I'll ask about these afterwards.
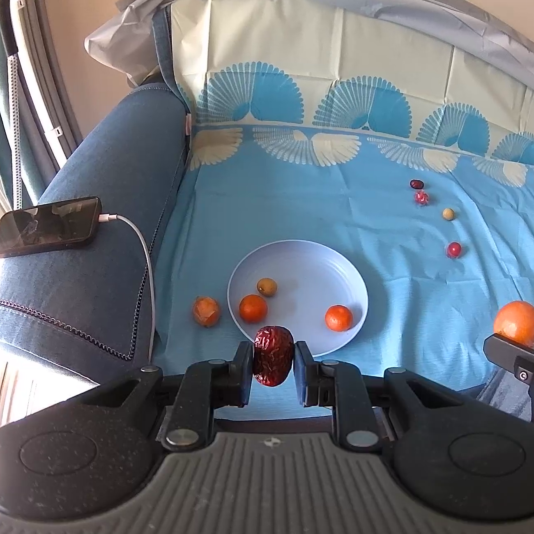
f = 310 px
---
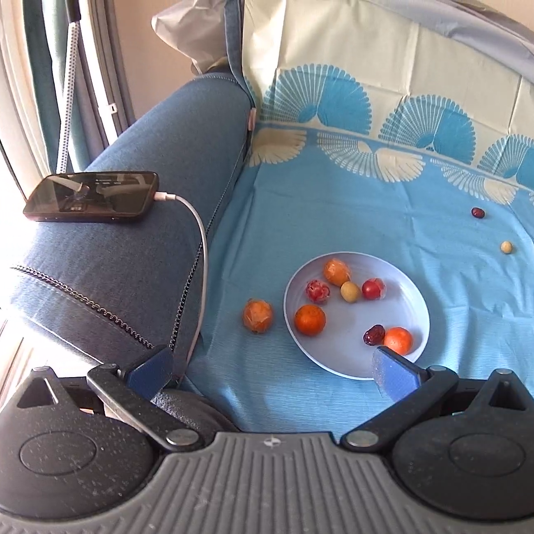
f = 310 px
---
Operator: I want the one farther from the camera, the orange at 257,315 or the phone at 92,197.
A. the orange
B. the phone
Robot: A
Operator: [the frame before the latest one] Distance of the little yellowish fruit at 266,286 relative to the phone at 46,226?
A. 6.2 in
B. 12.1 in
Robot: B
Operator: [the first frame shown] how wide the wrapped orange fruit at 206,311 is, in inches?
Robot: 1.5 in
